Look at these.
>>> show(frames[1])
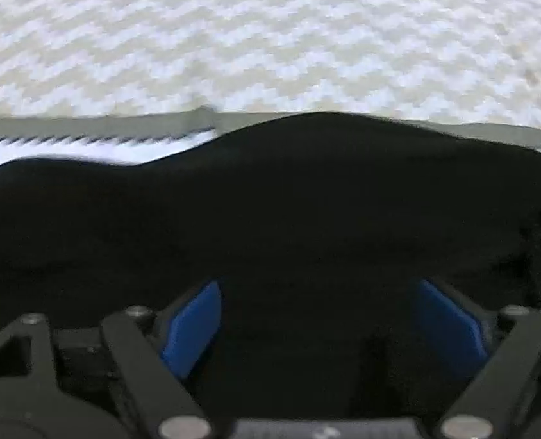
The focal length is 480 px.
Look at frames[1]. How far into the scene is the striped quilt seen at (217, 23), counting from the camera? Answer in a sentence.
The striped quilt seen at (217, 23) sits about 305 millimeters away.
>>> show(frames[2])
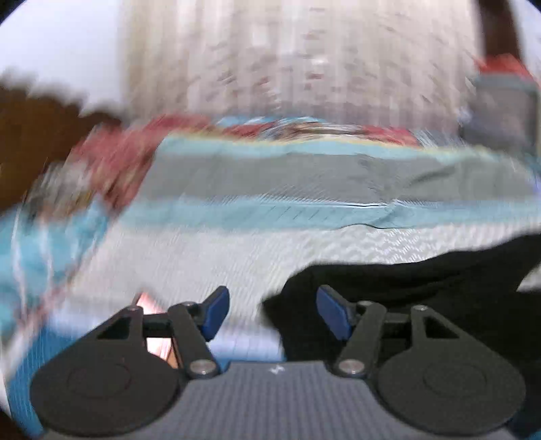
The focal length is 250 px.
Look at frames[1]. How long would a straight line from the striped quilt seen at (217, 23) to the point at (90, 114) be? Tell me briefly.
Somewhere around 114 millimeters.
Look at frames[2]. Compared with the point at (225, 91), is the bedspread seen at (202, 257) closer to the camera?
Yes.
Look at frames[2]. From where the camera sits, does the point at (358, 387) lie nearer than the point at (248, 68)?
Yes.
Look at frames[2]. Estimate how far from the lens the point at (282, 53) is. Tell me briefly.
1009 millimeters, roughly.
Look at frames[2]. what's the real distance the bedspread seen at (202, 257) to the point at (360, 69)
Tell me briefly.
1203 millimeters or so.
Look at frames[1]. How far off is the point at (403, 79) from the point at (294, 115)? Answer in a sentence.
My estimate is 94 millimeters.
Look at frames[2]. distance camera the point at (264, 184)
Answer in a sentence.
It's about 605 millimeters away.
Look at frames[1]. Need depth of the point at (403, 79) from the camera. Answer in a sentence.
The depth is 294 millimeters.
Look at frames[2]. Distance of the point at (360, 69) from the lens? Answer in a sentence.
It's roughly 1046 millimeters from the lens.
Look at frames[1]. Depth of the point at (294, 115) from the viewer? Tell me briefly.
Roughly 250 millimeters.
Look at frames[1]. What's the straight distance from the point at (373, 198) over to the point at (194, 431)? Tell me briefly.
About 172 millimeters, straight-line.
